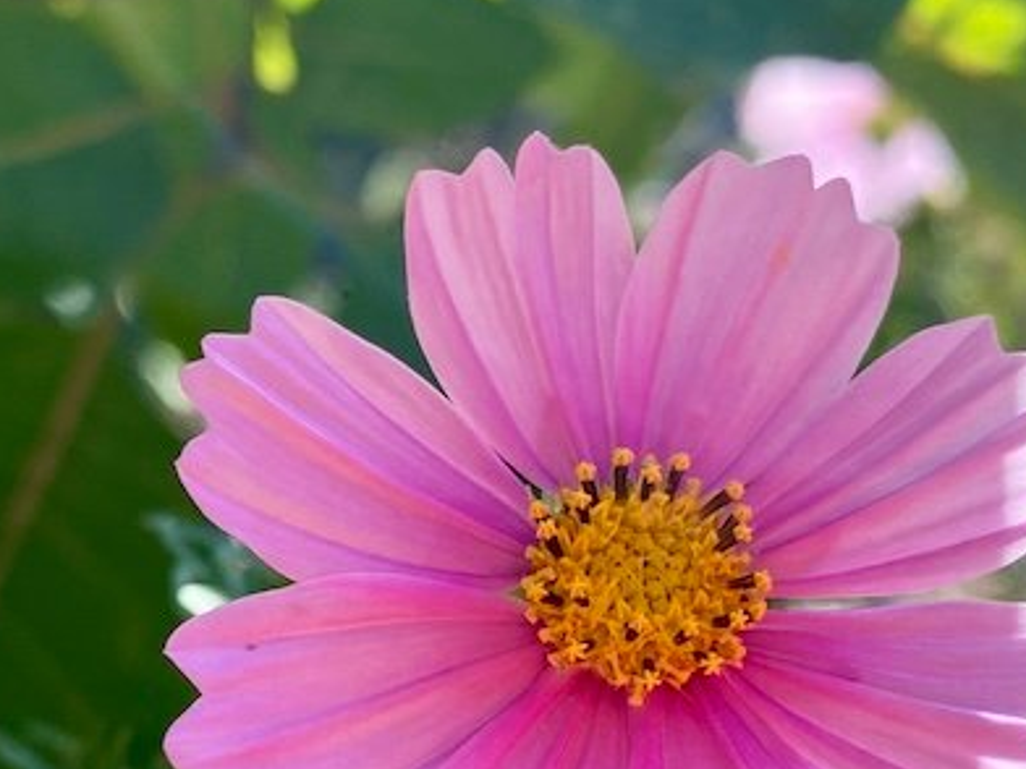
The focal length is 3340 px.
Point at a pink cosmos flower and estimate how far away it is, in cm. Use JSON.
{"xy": [621, 587], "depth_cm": 25.8}
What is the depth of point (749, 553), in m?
0.258
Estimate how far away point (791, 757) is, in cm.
25.7
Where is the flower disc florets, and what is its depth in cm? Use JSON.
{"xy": [642, 574], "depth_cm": 25.6}
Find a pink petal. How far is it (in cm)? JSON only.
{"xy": [925, 699], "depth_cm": 25.0}
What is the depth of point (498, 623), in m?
0.258
